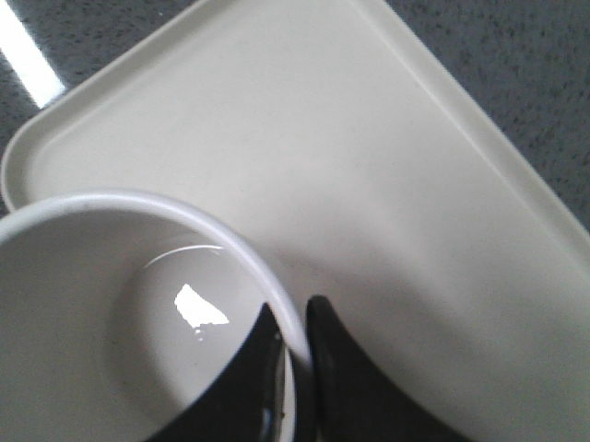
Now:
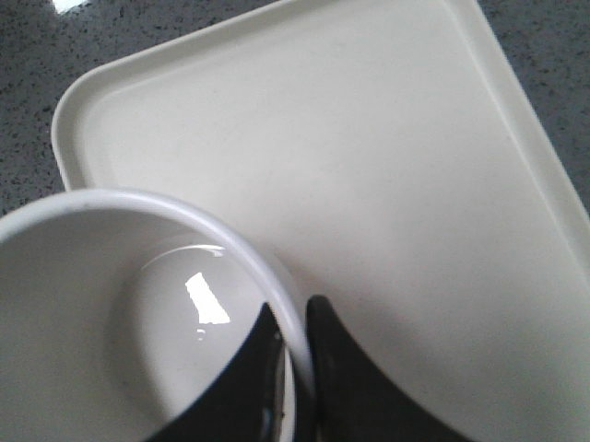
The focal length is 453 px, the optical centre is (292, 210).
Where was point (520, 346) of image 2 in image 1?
[474, 274]
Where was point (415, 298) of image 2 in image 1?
[366, 255]
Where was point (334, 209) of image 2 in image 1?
[272, 193]
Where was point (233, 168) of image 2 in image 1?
[172, 180]
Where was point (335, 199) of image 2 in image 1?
[271, 184]
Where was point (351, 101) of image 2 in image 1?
[266, 93]
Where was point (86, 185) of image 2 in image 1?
hidden
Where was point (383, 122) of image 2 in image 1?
[299, 104]
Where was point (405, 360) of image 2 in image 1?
[370, 315]
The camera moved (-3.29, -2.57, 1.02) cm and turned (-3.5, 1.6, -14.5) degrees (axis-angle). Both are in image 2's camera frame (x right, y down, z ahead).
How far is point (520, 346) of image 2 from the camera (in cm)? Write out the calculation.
Match in image 1: (474, 274)
Lens distortion: small
Corrected for the turn = (474, 274) rotated by (3.5, -1.6, 14.5) degrees = (440, 287)
Disparity in x = 440 - 520 = -80 px
Pixels from centre = 440 - 292 = 148 px
Depth = (focal length * move right - pixels from centre * move ahead) / disparity = (453 * (-3.29) - 148 * 1.02) / (-80) = (-1490.37 - 150.96) / (-80) = -1641.33 / (-80) = 20.5 cm
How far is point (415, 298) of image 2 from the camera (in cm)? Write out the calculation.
Match in image 1: (366, 255)
Lens distortion: small
Corrected for the turn = (366, 255) rotated by (3.5, -1.6, 14.5) degrees = (343, 243)
Disparity in x = 343 - 415 = -72 px
Pixels from centre = 343 - 292 = 51 px
Depth = (focal length * move right - pixels from centre * move ahead) / disparity = (453 * (-3.29) - 51 * 1.02) / (-72) = (-1490.37 - 52.02) / (-72) = -1542.39 / (-72) = 21.4 cm
